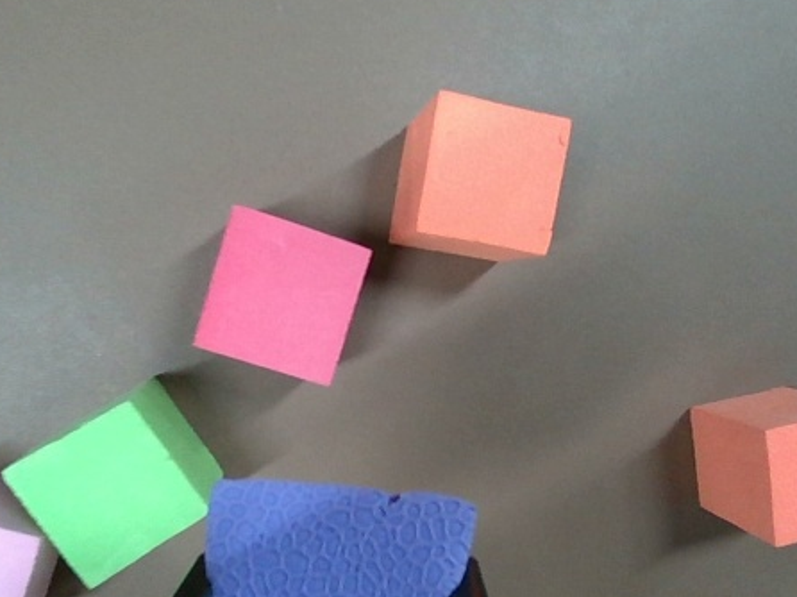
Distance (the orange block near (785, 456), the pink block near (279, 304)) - 10 inches
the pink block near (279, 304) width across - 2 inches
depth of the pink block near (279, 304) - 11 inches
